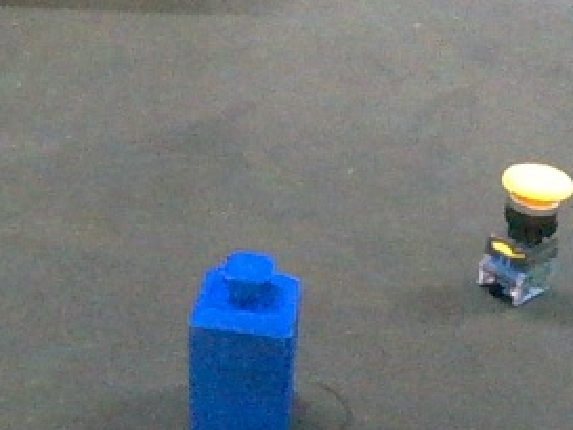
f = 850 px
> Depth reading at the surface at (313, 162)?
The camera is 687mm from the surface at (313, 162).
> Can you tell how far the surface at (267, 275) is from the camera?
Its depth is about 367mm.
> Distance of the surface at (504, 393) relative to the surface at (284, 11)?
I'd say 726mm.
> Depth check: which is nearer the camera, the surface at (504, 393) or the surface at (284, 11)?
The surface at (504, 393) is closer.
> Work out how far the surface at (171, 403) is from the camera's viewpoint.
The camera is 419mm from the surface at (171, 403).
> When you look at this picture and think about how far things are from the camera, which would you say is nearer, the surface at (206, 28) or the surface at (328, 395)?
I'd say the surface at (328, 395).
> Distance between the surface at (267, 275) and the surface at (313, 162) please
Estimated: 329mm.
